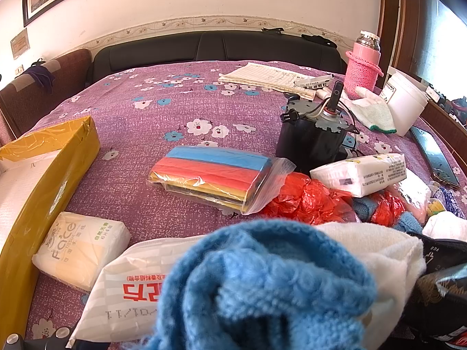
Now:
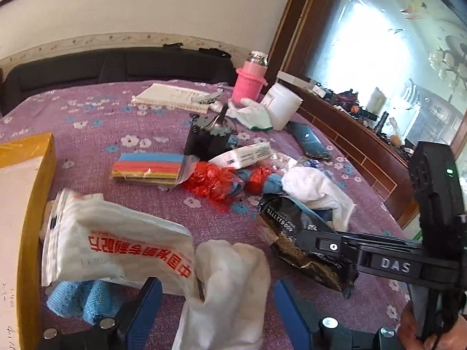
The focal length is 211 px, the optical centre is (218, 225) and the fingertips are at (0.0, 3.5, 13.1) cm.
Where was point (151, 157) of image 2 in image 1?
[213, 157]
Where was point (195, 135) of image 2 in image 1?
[292, 124]
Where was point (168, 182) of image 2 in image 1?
[230, 204]
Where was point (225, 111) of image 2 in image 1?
[338, 95]
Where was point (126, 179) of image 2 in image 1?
[167, 189]
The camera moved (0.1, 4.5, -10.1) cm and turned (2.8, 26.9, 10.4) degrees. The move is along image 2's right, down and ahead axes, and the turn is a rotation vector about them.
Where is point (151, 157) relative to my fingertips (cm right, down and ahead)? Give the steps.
Match in image 1: (213, 157)
Lens distortion: too large to triangulate
Depth by eye ≈ 23.3 cm
Right of the camera ≈ -8.0 cm
Down from the camera ≈ -8.1 cm
Offset = (right, down, depth) - fingertips = (-8.0, -8.1, 23.3) - (0.0, 3.5, 13.1) = (-8.0, -11.6, 10.2) cm
Between the fingers? no
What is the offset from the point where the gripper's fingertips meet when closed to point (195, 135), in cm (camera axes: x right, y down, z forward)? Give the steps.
Match in image 1: (292, 124)
Lens distortion: too large to triangulate
Depth by eye ≈ 26.5 cm
Right of the camera ≈ -3.1 cm
Down from the camera ≈ -12.2 cm
Offset = (right, down, depth) - fingertips = (-3.1, -12.2, 26.5) - (0.0, 3.5, 13.1) = (-3.1, -15.7, 13.4) cm
Between the fingers? no
